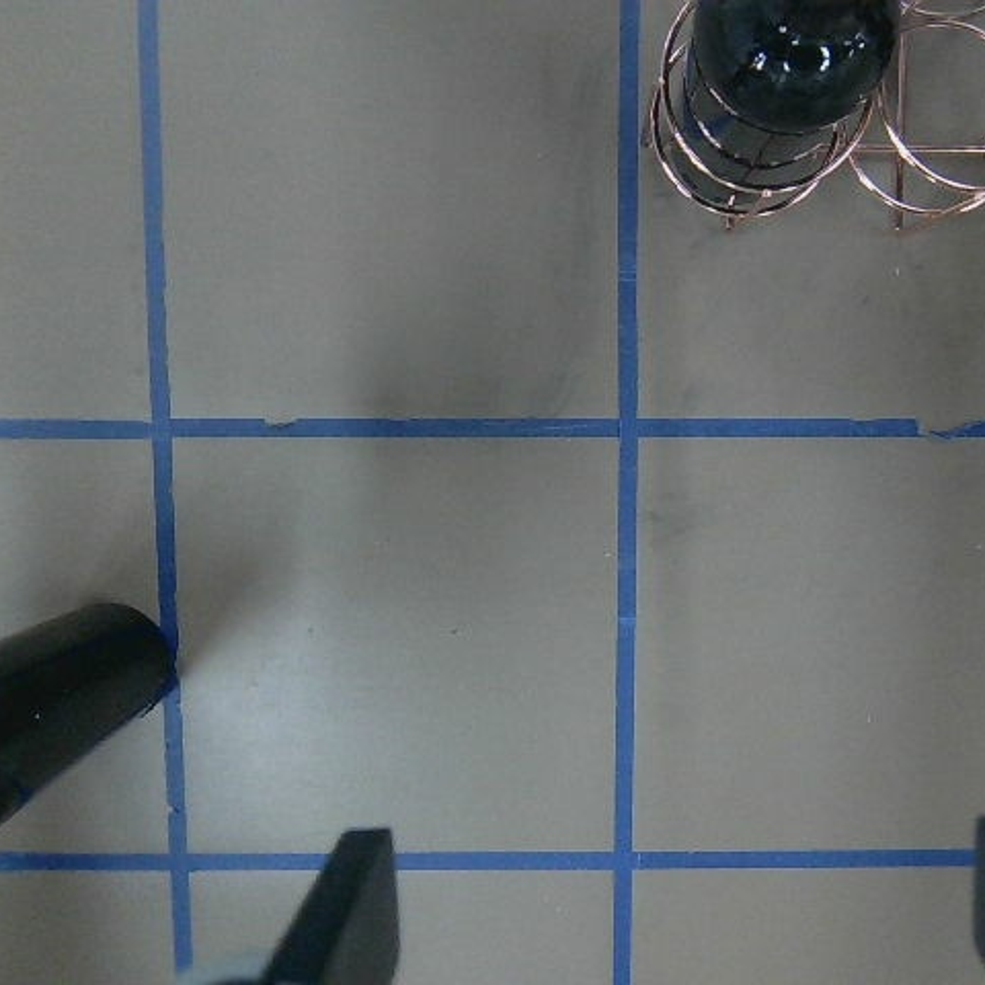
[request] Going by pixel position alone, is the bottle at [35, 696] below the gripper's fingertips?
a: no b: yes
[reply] a: no
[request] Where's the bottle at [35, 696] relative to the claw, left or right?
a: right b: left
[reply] b: left
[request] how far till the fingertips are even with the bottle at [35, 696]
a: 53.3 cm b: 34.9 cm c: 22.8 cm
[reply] c: 22.8 cm
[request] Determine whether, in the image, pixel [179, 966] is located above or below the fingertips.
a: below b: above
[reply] a: below
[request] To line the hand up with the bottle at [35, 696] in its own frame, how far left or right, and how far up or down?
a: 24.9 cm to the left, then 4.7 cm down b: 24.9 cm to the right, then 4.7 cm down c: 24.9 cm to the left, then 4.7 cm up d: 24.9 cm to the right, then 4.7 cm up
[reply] a: 24.9 cm to the left, then 4.7 cm down
